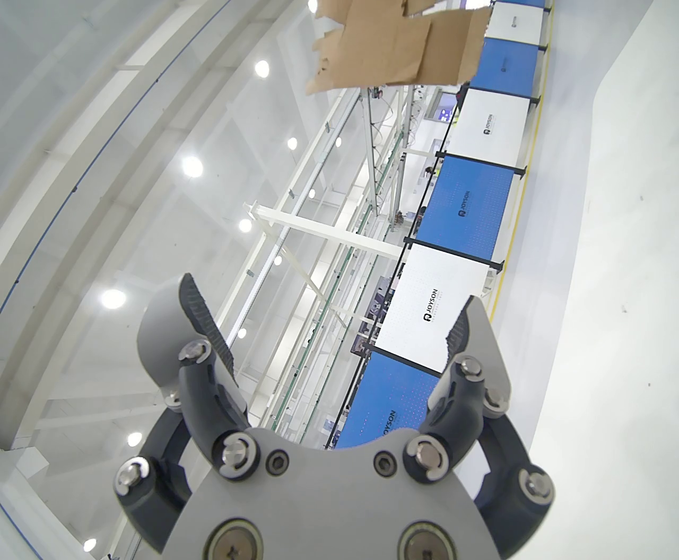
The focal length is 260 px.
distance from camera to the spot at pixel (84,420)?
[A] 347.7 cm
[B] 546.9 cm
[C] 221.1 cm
[A]
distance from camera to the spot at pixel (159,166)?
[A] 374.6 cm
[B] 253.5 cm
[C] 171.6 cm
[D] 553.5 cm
[A]
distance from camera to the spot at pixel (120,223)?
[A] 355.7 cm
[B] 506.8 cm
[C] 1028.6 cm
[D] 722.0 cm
[A]
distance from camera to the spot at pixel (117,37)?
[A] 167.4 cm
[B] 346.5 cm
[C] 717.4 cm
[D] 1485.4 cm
[B]
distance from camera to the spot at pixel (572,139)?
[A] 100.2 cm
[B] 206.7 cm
[B]
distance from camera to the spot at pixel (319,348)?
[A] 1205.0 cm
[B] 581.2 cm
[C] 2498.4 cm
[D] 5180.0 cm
[B]
